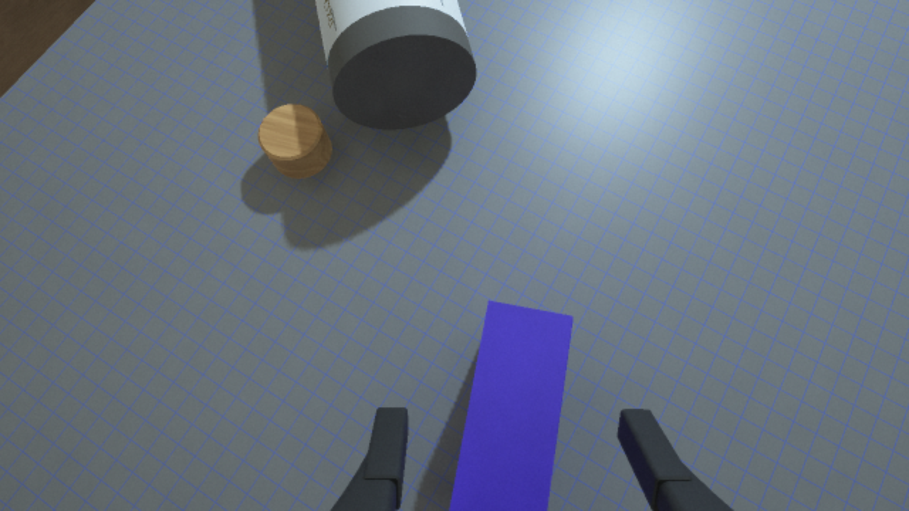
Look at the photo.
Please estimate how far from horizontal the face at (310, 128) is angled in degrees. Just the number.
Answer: 1
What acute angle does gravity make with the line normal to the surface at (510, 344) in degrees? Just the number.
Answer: 0
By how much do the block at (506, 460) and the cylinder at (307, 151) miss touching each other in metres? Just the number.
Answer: 0.114
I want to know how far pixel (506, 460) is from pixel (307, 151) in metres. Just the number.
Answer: 0.162
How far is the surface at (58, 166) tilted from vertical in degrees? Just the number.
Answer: 90
